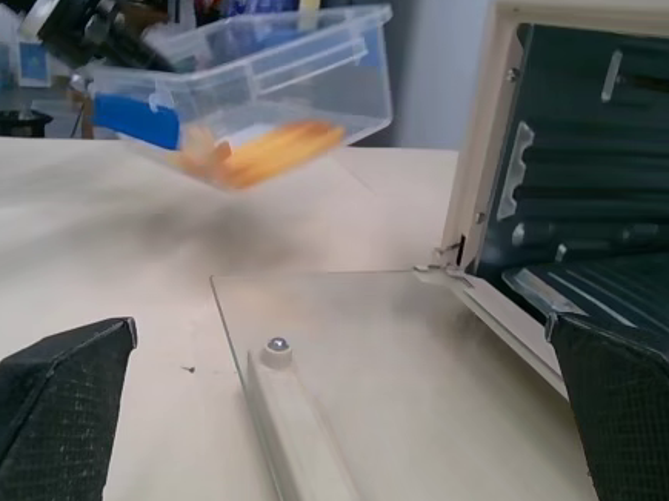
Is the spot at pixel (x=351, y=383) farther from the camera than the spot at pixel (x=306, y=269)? nope
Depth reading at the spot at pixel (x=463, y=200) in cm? about 35.4 cm
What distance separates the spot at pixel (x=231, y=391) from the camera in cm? about 28.6 cm
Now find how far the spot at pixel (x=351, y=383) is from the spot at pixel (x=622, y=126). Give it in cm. about 22.8 cm
